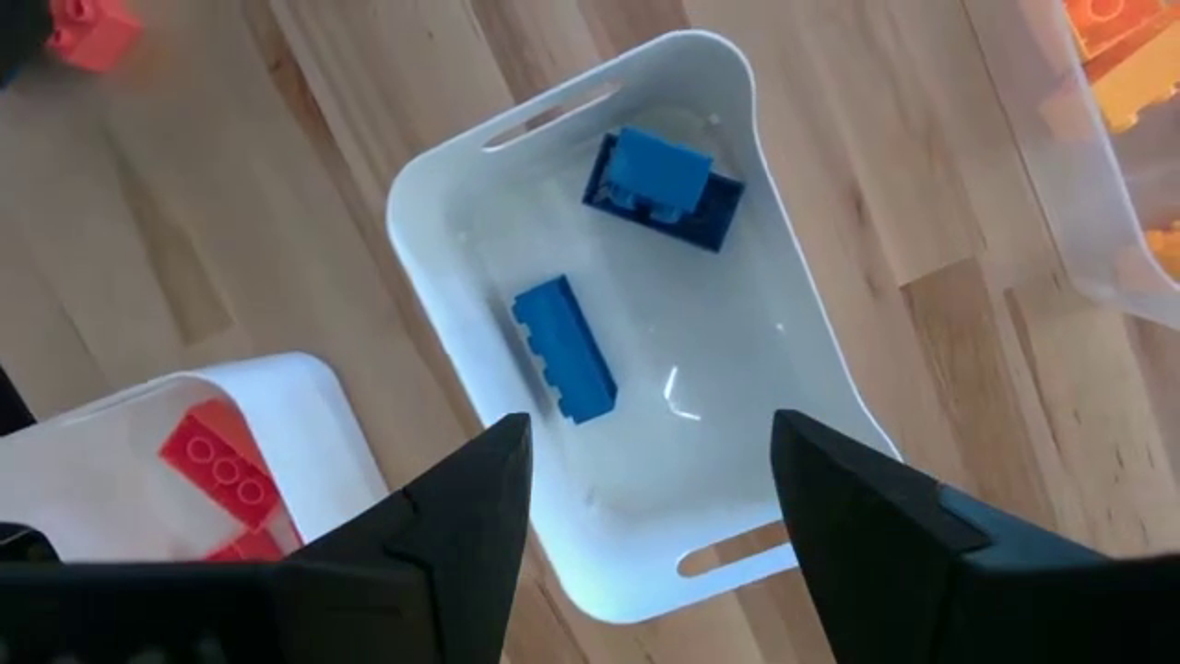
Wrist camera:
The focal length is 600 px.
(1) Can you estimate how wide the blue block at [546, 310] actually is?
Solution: 23 mm
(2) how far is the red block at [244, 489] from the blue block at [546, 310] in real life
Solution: 182 mm
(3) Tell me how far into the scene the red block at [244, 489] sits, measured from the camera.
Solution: 298 mm
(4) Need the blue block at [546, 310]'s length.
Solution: 63 mm
